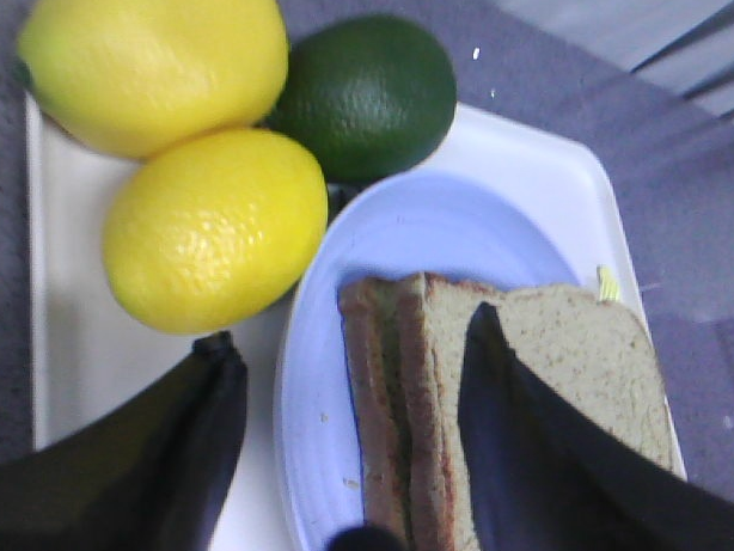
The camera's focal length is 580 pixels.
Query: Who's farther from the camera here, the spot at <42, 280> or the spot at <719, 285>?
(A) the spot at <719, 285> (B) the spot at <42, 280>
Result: A
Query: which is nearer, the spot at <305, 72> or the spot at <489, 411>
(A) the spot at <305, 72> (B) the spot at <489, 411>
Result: B
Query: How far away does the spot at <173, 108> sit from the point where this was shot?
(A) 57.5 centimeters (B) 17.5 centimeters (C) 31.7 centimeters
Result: B
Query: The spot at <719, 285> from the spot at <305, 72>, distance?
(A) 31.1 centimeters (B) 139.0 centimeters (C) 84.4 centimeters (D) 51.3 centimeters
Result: D
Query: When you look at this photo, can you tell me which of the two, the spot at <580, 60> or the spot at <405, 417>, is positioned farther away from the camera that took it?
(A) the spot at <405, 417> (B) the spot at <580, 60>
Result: B
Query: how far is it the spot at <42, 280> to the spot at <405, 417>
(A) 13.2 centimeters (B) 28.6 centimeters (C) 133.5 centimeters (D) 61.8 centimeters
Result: A
